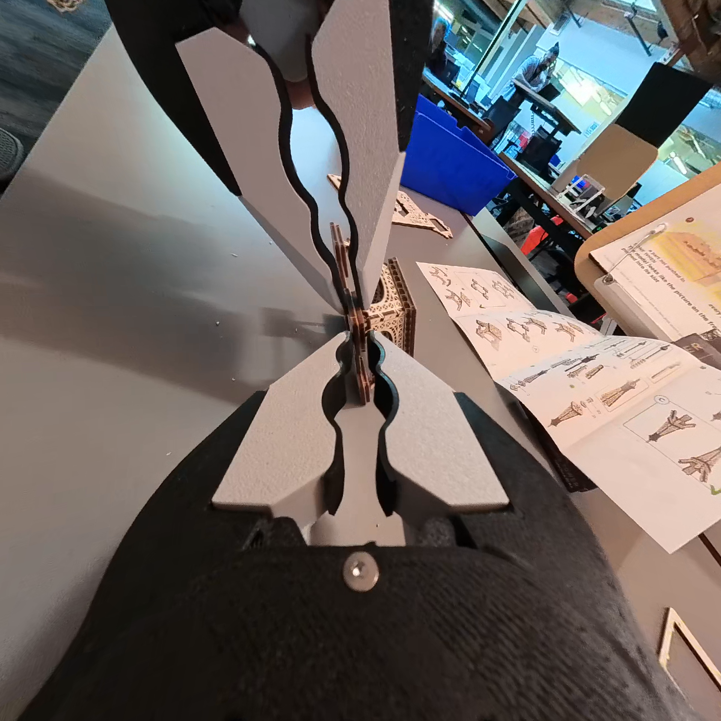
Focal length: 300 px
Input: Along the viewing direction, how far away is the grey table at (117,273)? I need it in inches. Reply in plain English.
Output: From the lens, the grey table at (117,273) is about 7 inches away.
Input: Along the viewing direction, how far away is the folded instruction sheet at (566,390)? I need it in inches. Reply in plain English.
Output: From the lens, the folded instruction sheet at (566,390) is about 11 inches away.
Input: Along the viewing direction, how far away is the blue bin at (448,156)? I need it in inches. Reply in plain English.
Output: From the lens, the blue bin at (448,156) is about 20 inches away.
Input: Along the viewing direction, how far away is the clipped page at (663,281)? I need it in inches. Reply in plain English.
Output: From the lens, the clipped page at (663,281) is about 13 inches away.
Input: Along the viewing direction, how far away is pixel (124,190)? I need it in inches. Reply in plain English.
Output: From the lens, pixel (124,190) is about 8 inches away.
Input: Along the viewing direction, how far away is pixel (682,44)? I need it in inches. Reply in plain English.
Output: From the lens, pixel (682,44) is about 189 inches away.
